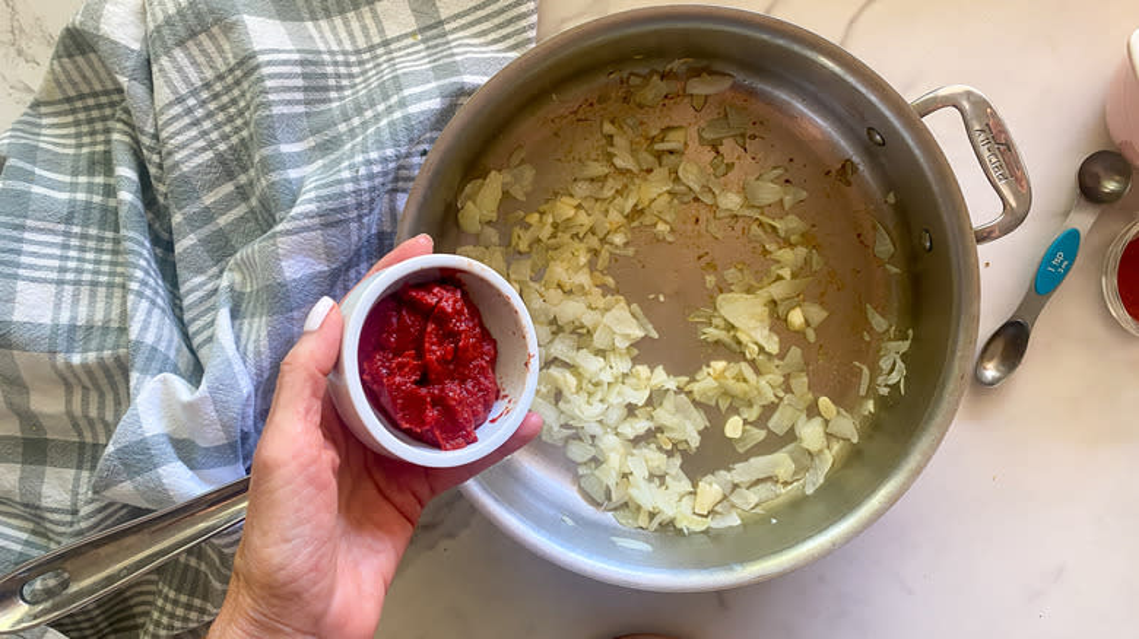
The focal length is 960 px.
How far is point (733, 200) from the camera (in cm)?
48.1
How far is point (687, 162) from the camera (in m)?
0.481
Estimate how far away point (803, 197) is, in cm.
48.6
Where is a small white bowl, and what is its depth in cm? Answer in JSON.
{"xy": [505, 368], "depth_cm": 38.1}
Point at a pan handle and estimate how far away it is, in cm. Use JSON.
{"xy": [987, 155], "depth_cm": 41.4}
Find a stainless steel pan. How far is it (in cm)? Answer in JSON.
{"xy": [806, 142], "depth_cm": 49.1}
